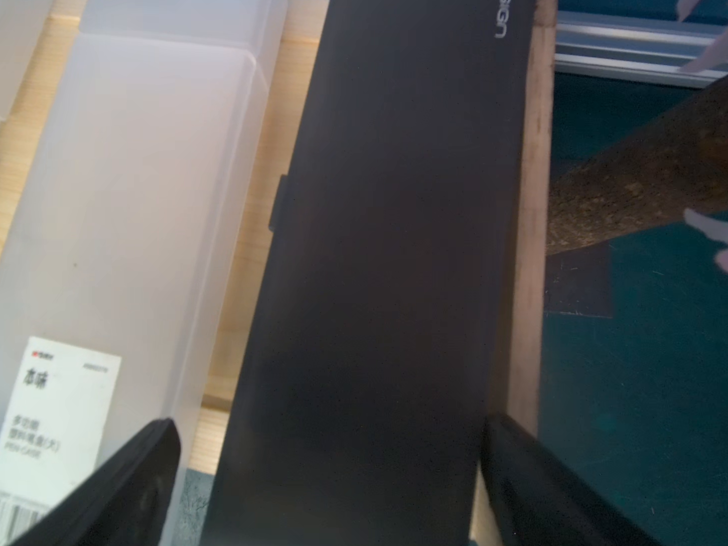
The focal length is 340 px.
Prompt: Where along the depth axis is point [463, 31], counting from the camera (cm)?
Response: About 11.6 cm.

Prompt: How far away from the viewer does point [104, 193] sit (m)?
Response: About 0.111 m.

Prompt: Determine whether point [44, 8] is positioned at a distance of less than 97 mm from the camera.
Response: No.

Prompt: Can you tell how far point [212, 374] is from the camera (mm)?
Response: About 122 mm.

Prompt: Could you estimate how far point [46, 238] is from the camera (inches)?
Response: About 4.2 in.

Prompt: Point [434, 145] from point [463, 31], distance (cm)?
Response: About 4.0 cm.

